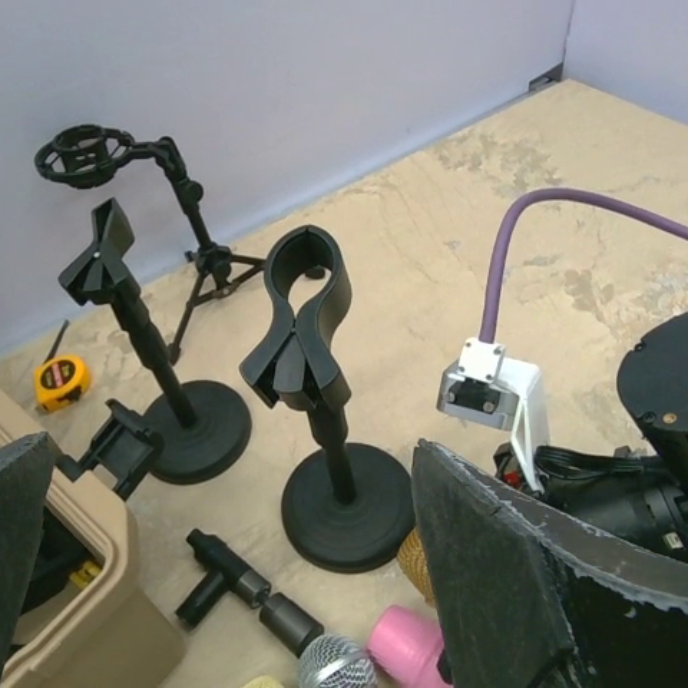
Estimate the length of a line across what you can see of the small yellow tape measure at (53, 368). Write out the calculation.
Real span: about 5.2 cm
Opposite edges: (34, 377), (80, 357)
Span in pixels = sqrt((80 - 34)^2 + (377 - 357)^2) = 50 px
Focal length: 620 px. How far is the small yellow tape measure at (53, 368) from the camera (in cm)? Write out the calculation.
Depth = focal length * real span / span in pixels = 620 * 5.2 / 50 = 64.5 cm
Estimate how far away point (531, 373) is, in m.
0.31
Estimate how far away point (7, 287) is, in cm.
70.4
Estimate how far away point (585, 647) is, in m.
0.07
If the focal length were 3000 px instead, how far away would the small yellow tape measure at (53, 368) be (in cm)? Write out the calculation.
Depth = focal length * real span / span in pixels = 3000 * 5.2 / 50 = 312.0 cm
